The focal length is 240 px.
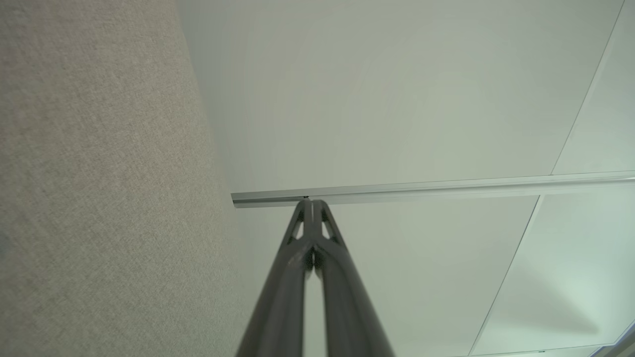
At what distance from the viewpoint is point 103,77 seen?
173 mm

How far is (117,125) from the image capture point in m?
0.18

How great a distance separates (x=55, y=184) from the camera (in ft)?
0.44

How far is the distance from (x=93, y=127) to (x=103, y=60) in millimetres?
53

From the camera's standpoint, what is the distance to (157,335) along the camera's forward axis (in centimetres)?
20.3

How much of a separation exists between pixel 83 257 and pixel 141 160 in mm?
87

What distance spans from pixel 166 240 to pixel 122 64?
15.8 centimetres

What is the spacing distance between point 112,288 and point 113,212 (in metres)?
0.05

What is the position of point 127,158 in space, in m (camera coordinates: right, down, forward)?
(-0.151, -0.010, 0.191)

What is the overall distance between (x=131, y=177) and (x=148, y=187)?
0.80 inches

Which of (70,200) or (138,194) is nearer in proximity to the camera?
(70,200)

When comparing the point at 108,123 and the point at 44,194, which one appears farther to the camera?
the point at 108,123

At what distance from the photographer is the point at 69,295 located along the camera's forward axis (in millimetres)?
136

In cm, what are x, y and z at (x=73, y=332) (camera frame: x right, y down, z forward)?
(-14.5, 9.6, 13.6)

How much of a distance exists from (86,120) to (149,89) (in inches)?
3.12

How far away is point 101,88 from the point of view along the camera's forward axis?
17.1 cm

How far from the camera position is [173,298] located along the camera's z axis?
0.756 ft

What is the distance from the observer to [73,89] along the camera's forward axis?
14.9cm

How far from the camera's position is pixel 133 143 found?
0.20 m

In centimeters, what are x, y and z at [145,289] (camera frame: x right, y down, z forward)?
(-14.1, 9.7, 19.6)
